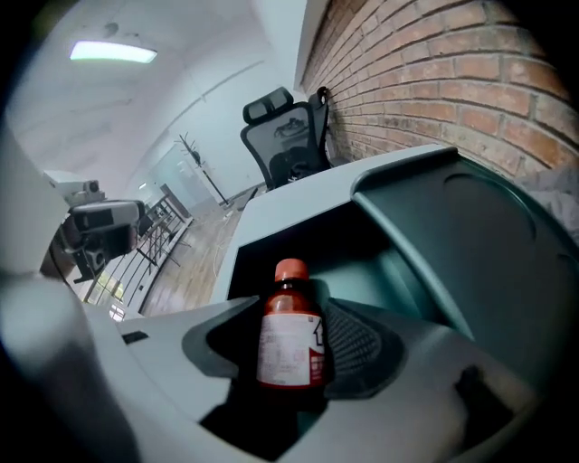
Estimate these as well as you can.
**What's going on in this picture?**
A gripper holds a small brown bottle with an orange-red cap over an open dark green box, in a bright office with a mesh-backed chair and a brick wall.

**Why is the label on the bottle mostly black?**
It isn't; the label is mostly white.

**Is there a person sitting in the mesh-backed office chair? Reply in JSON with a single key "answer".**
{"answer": "no"}

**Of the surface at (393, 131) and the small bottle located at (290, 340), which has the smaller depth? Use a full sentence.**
In the depth comparison of the surface at (393, 131) and the small bottle located at (290, 340), the closer one is the small bottle located at (290, 340).

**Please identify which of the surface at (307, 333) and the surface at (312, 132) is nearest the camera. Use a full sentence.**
Out of the surface at (307, 333) and the surface at (312, 132), closest to the camera is the surface at (307, 333).

